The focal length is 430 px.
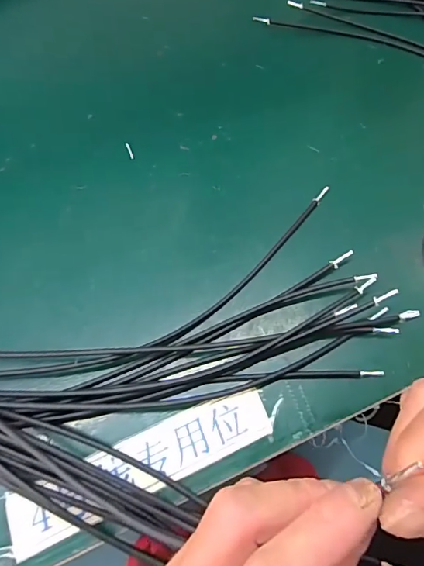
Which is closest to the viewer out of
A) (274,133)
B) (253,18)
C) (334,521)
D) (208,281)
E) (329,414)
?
(334,521)

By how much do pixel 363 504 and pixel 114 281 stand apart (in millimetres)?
226

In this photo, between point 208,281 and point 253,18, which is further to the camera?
point 253,18

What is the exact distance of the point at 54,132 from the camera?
0.365 m

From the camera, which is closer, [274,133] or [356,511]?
[356,511]

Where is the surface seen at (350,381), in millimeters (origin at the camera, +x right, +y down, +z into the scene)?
(92, 61, 291)

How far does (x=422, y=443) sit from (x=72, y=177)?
30.4cm

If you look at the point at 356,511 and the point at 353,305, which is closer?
the point at 356,511

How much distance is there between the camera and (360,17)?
39.9 centimetres

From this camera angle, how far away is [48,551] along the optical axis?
27.8 centimetres

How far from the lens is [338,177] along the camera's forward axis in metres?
0.338

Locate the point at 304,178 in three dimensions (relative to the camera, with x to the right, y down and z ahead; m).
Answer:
(0.076, -0.087, 0.339)

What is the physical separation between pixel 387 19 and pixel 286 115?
0.589 ft

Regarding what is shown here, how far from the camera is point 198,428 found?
0.290 metres

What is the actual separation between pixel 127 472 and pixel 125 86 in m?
0.304

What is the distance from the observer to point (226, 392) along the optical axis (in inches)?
11.44

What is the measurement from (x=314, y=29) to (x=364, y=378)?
0.333 metres

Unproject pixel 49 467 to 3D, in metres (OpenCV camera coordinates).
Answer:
(-0.088, 0.098, 0.275)

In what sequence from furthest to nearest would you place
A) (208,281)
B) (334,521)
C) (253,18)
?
(253,18)
(208,281)
(334,521)

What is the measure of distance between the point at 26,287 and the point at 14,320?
23 millimetres

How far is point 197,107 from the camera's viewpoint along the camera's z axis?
36.7 cm

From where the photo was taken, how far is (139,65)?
0.385 meters

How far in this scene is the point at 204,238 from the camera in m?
0.333
